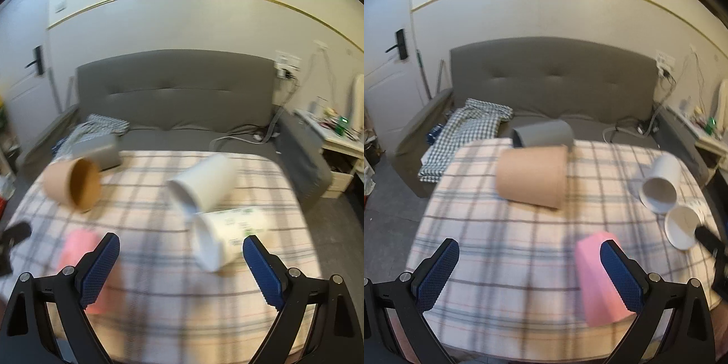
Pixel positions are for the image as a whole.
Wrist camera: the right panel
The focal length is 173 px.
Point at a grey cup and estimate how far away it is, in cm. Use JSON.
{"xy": [544, 134], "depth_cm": 27.1}
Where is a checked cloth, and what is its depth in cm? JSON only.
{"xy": [468, 129], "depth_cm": 69.0}
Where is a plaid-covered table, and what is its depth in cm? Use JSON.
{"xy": [507, 252], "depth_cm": 21.1}
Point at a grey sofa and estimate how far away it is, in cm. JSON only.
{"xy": [552, 84], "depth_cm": 74.8}
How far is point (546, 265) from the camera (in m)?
0.20
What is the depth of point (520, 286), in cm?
18.2
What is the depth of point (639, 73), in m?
0.61
